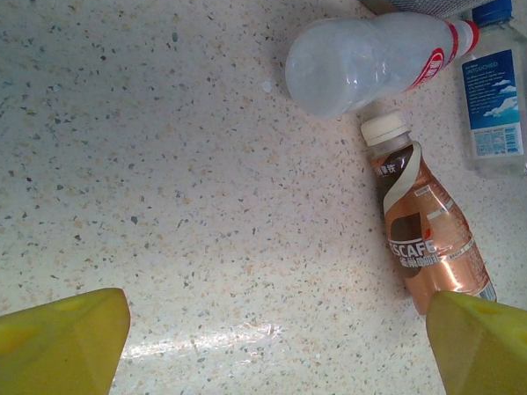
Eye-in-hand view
**Along the line the hand is pointing, how far ahead of the fingertips does the red label at <428, 67> lie?
A) 178 millimetres
B) 333 millimetres**
A

**Before grasping the cream cap at <385, 128>, does the gripper need to go left?
A) Yes
B) No**
B

**From the jaws, how far left or right is the red label at <428, 67>?
A) 103 millimetres right
B) 103 millimetres left**
A

